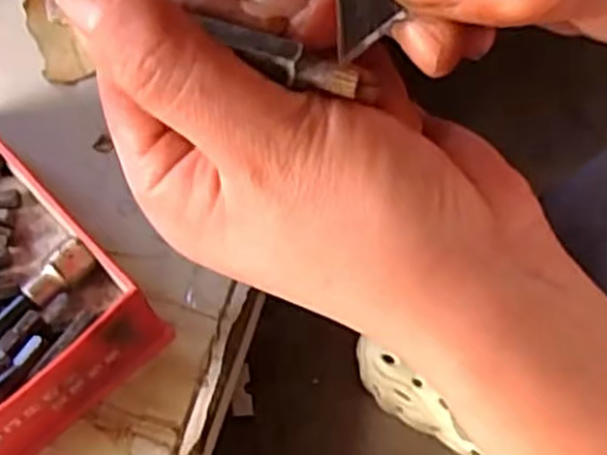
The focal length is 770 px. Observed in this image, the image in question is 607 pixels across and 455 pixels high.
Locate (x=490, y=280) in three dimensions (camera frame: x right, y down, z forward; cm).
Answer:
(4.3, 1.3, 17.9)

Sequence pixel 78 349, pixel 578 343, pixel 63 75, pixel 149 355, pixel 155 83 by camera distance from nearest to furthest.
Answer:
1. pixel 155 83
2. pixel 578 343
3. pixel 78 349
4. pixel 149 355
5. pixel 63 75

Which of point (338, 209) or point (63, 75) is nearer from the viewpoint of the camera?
point (338, 209)

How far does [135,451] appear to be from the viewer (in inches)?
14.25

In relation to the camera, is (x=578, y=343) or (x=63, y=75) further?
(x=63, y=75)

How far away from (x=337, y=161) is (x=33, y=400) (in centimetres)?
23.7

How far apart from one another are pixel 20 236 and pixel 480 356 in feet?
1.037

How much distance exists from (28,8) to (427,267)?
0.428m

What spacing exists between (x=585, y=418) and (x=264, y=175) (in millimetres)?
96

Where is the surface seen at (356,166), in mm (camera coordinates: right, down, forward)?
(11, -13, 169)

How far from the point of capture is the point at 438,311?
0.176 m

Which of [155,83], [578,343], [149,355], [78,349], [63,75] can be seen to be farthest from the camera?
[63,75]

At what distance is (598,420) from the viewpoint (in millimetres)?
183

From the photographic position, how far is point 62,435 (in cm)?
36.8

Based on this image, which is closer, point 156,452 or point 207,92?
point 207,92

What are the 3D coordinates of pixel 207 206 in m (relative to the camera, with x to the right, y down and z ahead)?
(-0.023, -0.005, 0.186)

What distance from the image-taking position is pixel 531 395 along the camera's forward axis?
0.595 ft

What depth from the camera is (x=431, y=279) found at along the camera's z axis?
6.82 inches

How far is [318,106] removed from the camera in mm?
171

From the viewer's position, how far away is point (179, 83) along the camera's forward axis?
16.2cm

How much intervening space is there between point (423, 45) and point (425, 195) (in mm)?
31

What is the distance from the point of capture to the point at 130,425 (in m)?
0.369

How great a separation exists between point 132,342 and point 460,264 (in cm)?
23.5
